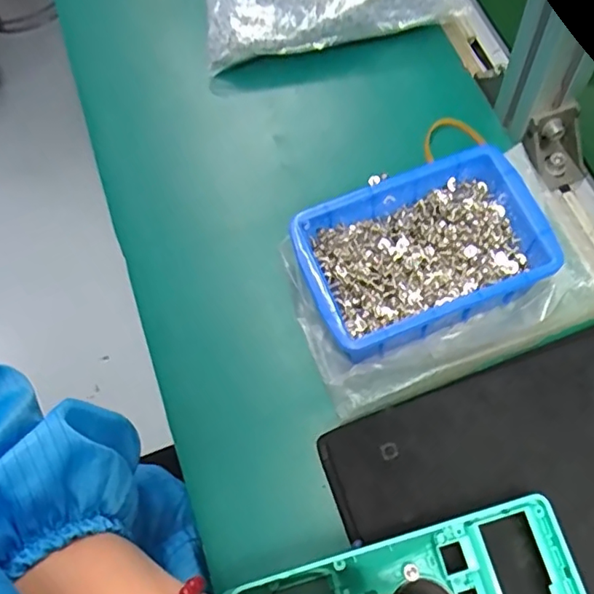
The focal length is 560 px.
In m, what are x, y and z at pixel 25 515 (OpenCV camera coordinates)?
(-0.118, 0.096, 0.252)

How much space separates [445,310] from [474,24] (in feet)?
0.963

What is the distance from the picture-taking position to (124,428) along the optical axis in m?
0.336

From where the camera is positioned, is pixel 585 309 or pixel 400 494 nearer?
pixel 400 494

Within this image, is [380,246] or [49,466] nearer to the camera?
[49,466]

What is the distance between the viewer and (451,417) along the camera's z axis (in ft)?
1.030

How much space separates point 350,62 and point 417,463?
324 mm

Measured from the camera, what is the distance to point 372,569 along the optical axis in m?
0.280

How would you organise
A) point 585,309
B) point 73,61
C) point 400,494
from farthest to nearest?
point 73,61, point 585,309, point 400,494

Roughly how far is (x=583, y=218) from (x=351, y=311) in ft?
0.631

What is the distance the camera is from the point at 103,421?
31.5cm

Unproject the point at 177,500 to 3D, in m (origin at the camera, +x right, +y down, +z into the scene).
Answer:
(-0.084, 0.147, 0.401)

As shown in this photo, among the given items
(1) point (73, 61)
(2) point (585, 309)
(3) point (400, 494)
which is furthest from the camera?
(1) point (73, 61)

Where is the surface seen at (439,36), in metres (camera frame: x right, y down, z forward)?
(0.119, -0.214, 0.461)

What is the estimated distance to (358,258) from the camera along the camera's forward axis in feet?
1.167

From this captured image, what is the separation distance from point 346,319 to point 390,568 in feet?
0.467

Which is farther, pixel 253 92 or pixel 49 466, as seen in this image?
pixel 253 92

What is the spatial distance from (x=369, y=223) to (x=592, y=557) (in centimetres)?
23.5

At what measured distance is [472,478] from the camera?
297 mm

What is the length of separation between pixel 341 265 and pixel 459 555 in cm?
18.1

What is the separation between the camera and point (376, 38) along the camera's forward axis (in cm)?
46.1

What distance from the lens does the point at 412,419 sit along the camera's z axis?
317 millimetres

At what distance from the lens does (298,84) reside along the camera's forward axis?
1.512ft
